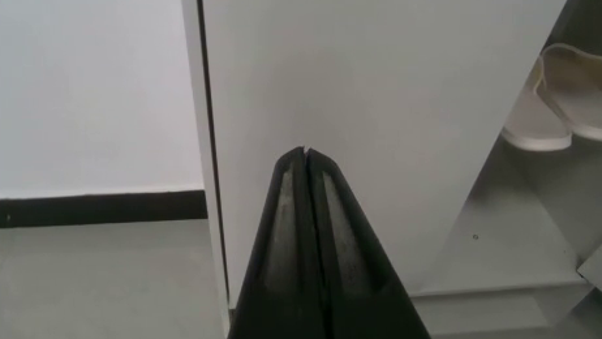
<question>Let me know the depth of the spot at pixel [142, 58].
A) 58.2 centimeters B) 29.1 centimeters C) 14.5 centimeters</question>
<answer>A</answer>
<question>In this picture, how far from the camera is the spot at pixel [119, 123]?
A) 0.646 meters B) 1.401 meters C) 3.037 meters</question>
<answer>A</answer>
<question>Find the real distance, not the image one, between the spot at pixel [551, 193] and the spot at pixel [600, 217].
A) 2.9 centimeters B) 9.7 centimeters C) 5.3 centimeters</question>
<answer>B</answer>
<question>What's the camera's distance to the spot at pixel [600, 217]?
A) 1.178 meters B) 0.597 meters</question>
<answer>B</answer>
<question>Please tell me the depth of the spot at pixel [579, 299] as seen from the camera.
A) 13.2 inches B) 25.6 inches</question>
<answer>B</answer>
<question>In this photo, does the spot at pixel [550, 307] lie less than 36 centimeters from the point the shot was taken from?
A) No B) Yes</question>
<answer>A</answer>
